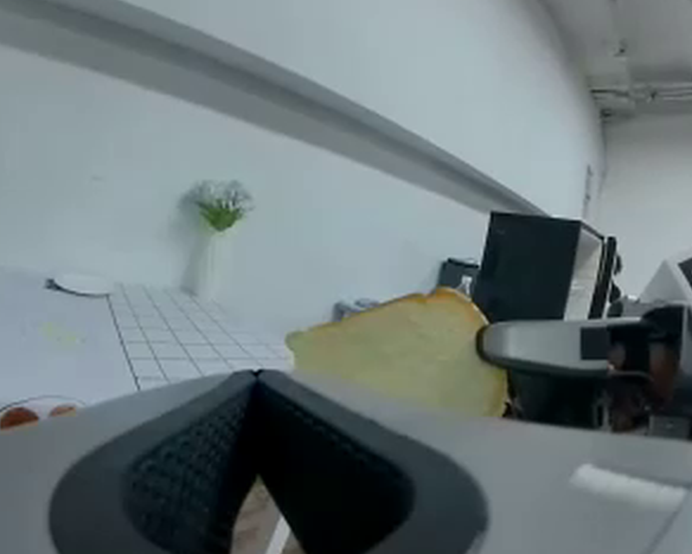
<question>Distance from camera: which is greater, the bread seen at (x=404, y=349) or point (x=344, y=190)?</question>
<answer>point (x=344, y=190)</answer>
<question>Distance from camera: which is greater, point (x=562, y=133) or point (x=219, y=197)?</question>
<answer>point (x=562, y=133)</answer>
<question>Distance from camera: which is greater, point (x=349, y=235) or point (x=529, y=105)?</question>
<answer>point (x=529, y=105)</answer>
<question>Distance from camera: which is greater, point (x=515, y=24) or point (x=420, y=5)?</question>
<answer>point (x=515, y=24)</answer>
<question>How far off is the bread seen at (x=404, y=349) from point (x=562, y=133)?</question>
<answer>3.56 m</answer>
